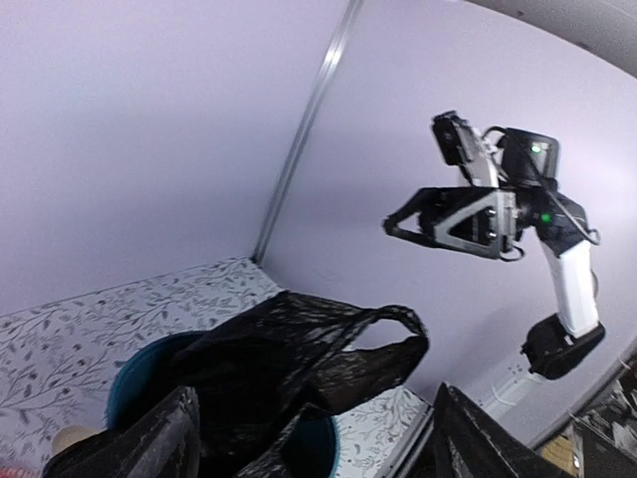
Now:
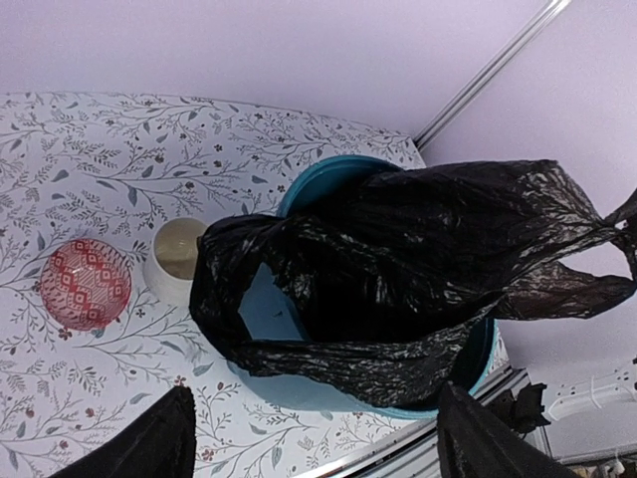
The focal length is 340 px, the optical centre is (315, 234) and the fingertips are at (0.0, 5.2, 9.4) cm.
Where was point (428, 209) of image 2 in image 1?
[216, 368]
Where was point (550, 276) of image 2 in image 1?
[358, 363]
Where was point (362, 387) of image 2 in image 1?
out of view
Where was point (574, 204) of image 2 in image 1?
[322, 314]
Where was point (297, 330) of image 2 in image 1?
out of view
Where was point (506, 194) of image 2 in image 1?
[254, 339]
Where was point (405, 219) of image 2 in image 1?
[206, 380]
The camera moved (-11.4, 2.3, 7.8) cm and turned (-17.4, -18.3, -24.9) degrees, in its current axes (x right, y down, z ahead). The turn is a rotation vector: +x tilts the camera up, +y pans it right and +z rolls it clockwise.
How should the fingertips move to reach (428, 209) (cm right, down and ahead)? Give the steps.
In image 1: (216, 368)
Lens distortion: too large to triangulate
Estimated depth ≈ 25.6 cm
Right of the camera ≈ 8.8 cm
Down from the camera ≈ -2.0 cm
From the fingertips = (right, down, depth) - fingertips = (8.8, -2.0, 25.6) - (0.0, 5.2, 9.4) = (8.8, -7.2, 16.2) cm
Is that point where the fingertips would close? no
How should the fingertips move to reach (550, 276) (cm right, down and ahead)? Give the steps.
In image 1: (358, 363)
Lens distortion: too large to triangulate
Estimated depth ≈ 24.6 cm
Right of the camera ≈ 20.5 cm
Down from the camera ≈ 3.6 cm
From the fingertips = (right, down, depth) - fingertips = (20.5, 3.6, 24.6) - (0.0, 5.2, 9.4) = (20.5, -1.6, 15.2) cm
Is that point where the fingertips would close? no
